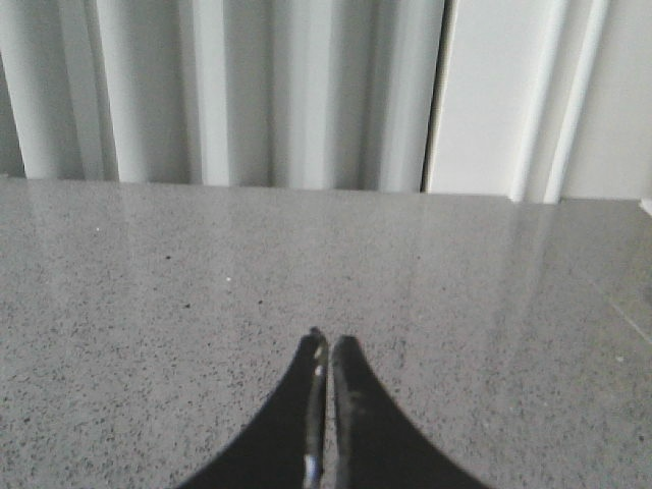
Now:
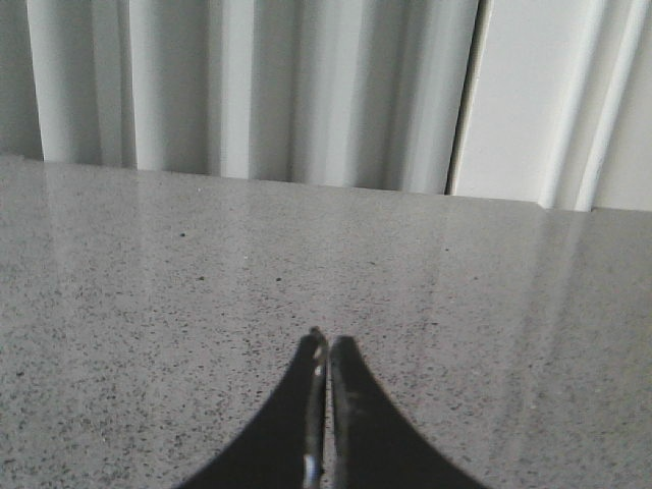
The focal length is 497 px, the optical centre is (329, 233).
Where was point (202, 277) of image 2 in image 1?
[188, 304]
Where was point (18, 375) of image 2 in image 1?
[25, 421]
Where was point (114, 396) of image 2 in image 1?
[113, 438]
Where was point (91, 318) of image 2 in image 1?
[87, 356]
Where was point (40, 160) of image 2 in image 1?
[23, 178]
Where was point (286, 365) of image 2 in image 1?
[267, 395]
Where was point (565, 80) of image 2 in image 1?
[532, 80]
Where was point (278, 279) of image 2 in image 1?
[260, 302]
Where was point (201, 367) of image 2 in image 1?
[190, 402]
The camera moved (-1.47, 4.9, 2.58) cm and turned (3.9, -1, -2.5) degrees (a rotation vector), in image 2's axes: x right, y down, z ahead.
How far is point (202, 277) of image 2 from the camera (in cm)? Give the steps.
Match in image 1: (188, 304)
Lens distortion: small
With the camera's turn undone = (188, 304) rotated by (-3.9, 1, 2.5) degrees = (192, 332)
Parallax in y = 332 - 277 = 55 px
Pixels from centre = 332 - 233 = 99 px
Depth = (focal length · move down - pixels from centre · move ahead) / parallax = (497 · 4.9 - 99 · 2.58) / 55 = (2435.3 - 255.42) / 55 = 2179.88 / 55 = 39.6 cm
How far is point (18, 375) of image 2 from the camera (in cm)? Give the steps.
Match in image 1: (25, 421)
Lens distortion: small
With the camera's turn undone = (25, 421) rotated by (-3.9, 1, 2.5) degrees = (20, 445)
Parallax in y = 445 - 375 = 70 px
Pixels from centre = 445 - 233 = 212 px
Depth = (focal length · move down - pixels from centre · move ahead) / parallax = (497 · 4.9 - 212 · 2.58) / 70 = (2435.3 - 546.96) / 70 = 1888.34 / 70 = 27.0 cm
